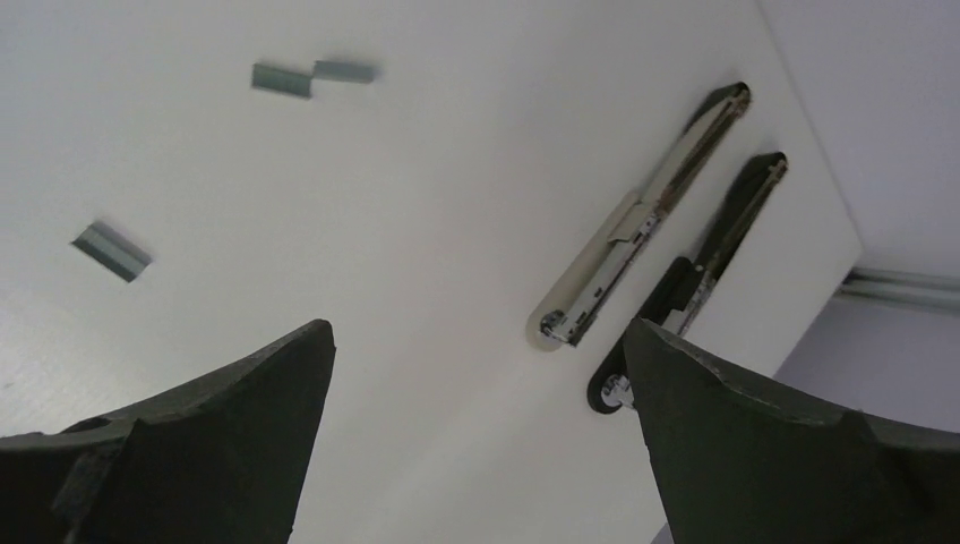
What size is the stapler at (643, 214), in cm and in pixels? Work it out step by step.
True size ~ 28.2 cm
Opposite edges: (539, 348), (745, 85)
Apparent size = sqrt((745 - 539)**2 + (348 - 85)**2) = 334 px
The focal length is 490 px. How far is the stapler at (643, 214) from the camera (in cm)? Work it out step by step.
Depth = focal length * true size / apparent size = 490 * 28.2 / 334 = 41.4 cm
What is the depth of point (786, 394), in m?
0.088
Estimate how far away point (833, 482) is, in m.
0.062
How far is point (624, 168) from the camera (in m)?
0.402
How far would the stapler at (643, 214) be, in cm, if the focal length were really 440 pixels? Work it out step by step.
Depth = focal length * true size / apparent size = 440 * 28.2 / 334 = 37.1 cm
